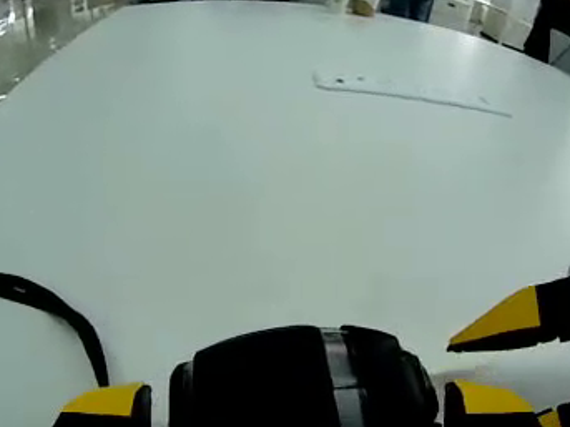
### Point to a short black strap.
[49, 306]

